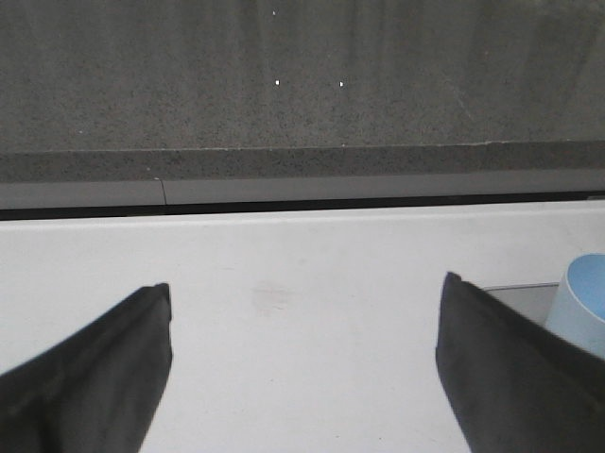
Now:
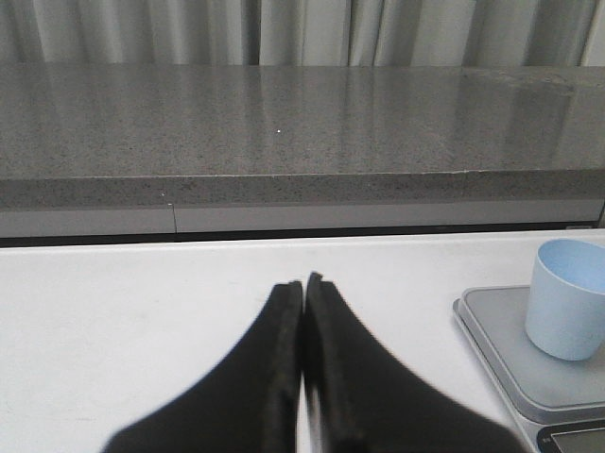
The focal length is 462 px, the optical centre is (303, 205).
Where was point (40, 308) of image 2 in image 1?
[23, 300]
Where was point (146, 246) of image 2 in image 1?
[134, 221]
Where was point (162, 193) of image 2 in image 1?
[147, 168]
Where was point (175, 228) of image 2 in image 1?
[164, 200]
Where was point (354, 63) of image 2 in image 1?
out of view
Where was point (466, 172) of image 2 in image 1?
[487, 144]
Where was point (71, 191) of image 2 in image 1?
[45, 165]
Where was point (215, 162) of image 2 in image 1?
[205, 129]
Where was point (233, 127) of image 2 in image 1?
[226, 77]
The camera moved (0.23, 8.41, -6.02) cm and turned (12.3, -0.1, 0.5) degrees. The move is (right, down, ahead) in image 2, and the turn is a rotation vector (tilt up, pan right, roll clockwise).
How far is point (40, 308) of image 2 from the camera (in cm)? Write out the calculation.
Same point in image 1: (23, 300)
Lens distortion: small
Without the rotation = (23, 300) rotated by (-12.3, 0.1, -0.5) degrees = (5, 412)
Disparity in y = 412 - 308 = 104 px
Pixels from centre = 412 - 205 = 207 px
Depth = (focal length * move down - pixels from centre * move ahead) / disparity = (462 * 8.41 - 207 * (-6.02)) / 104 = (3885.42 - (-1246.14)) / 104 = 5131.56 / 104 = 49.3 cm
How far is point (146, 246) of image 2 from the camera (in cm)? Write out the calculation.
Same point in image 1: (134, 221)
Lens distortion: small
Without the rotation = (134, 221) rotated by (-12.3, 0.1, -0.5) degrees = (130, 324)
Disparity in y = 324 - 246 = 78 px
Pixels from centre = 324 - 205 = 119 px
Depth = (focal length * move down - pixels from centre * move ahead) / disparity = (462 * 8.41 - 119 * (-6.02)) / 78 = (3885.42 - (-716.38)) / 78 = 4601.8 / 78 = 59.0 cm
